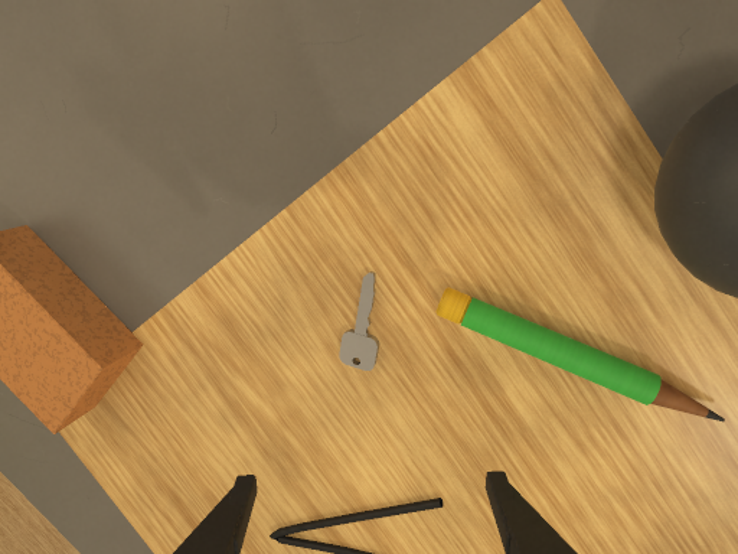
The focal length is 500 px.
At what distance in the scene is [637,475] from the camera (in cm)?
21.8

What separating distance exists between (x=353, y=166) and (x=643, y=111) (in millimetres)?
111

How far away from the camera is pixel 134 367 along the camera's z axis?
0.980 ft

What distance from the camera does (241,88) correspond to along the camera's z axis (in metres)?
0.22

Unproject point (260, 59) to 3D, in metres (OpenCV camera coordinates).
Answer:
(-0.047, -0.093, 0.215)

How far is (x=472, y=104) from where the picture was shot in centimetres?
19.3

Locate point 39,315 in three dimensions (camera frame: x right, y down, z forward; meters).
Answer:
(-0.173, 0.020, 0.265)

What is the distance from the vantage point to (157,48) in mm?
229

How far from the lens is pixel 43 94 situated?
258 mm

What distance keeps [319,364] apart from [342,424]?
0.04 m

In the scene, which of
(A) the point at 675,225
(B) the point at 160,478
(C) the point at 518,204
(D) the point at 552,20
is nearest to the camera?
(A) the point at 675,225

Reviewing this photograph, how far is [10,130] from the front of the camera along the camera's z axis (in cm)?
27.3

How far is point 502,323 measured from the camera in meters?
0.20

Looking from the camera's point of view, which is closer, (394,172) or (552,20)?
(552,20)

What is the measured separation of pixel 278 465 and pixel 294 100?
196 millimetres

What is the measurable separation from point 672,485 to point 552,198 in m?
0.13

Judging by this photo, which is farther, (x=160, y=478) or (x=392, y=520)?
(x=160, y=478)
